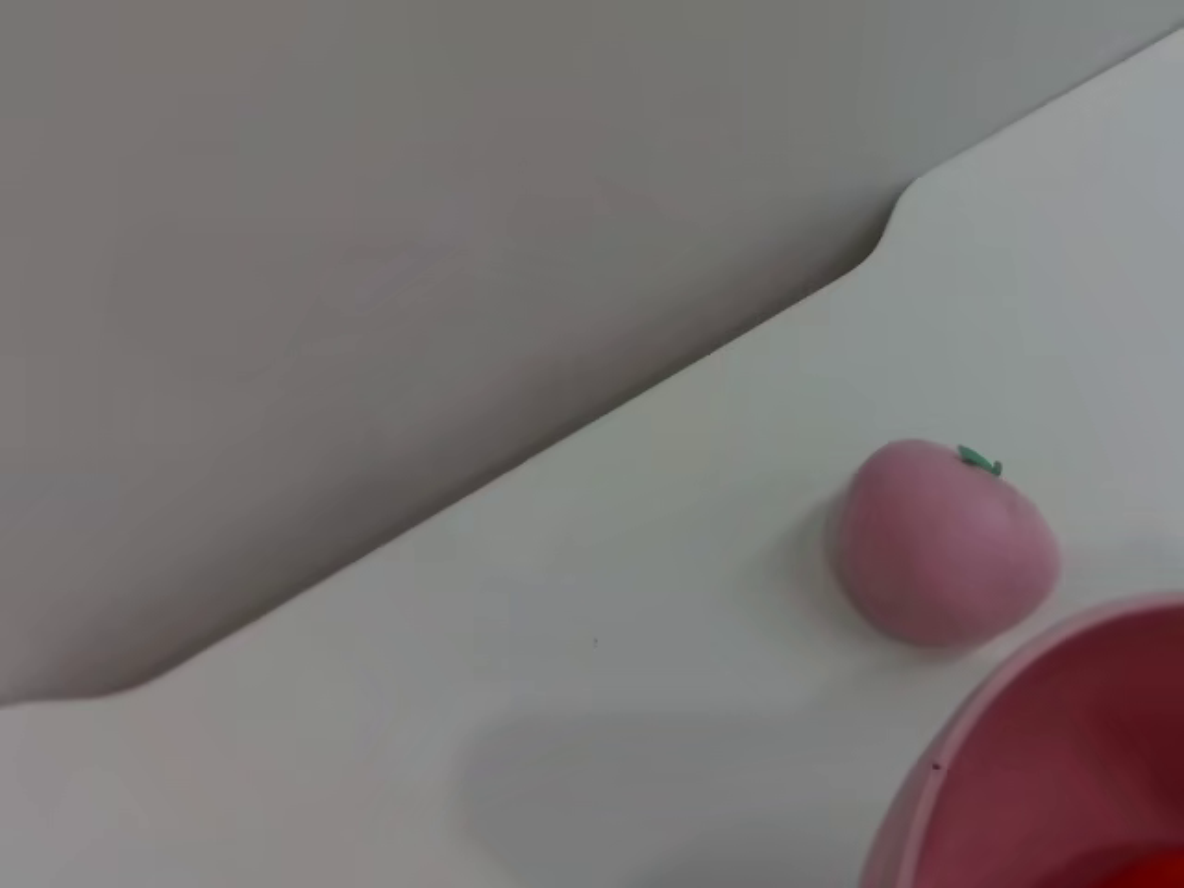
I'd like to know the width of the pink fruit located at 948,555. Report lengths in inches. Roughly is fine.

Something like 2 in.

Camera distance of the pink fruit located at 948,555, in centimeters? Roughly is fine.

Roughly 32 cm from the viewpoint.

